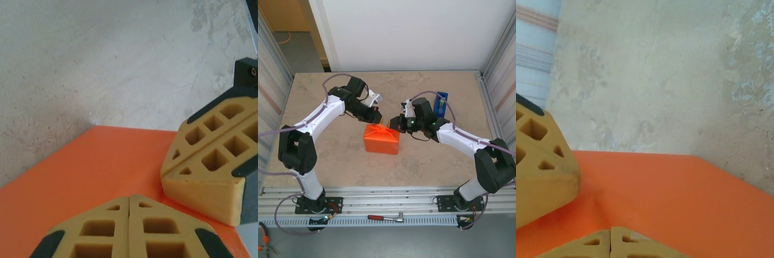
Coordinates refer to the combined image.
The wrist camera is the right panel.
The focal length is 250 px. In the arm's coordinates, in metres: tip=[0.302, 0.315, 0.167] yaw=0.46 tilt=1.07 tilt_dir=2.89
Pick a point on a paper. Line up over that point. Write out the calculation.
Paper: at (694, 209)
Where the gripper would land: (671, 231)
Gap right in the picture: about -0.009 m, after correcting for the viewing angle (in raw pixels, the point is right of the landing spot)
Gap up in the picture: about 0.008 m
Picture right, in the arm's axes = (cos(yaw), sin(yaw)) = (cos(0.46), sin(0.46)) = (0.896, 0.444)
Picture up, in the arm's axes = (-sin(yaw), cos(yaw)) = (-0.444, 0.896)
Move = gap right * picture right + gap up * picture up = -0.009 * (0.896, 0.444) + 0.008 * (-0.444, 0.896) = (-0.012, 0.003) m
Goal = tip + move = (0.302, 0.315) + (-0.012, 0.003) = (0.290, 0.318) m
Distance to move = sqrt((-0.012)^2 + 0.003^2) = 0.012 m
Lined up already (within 0.02 m)? 0.012 < 0.02, so yes
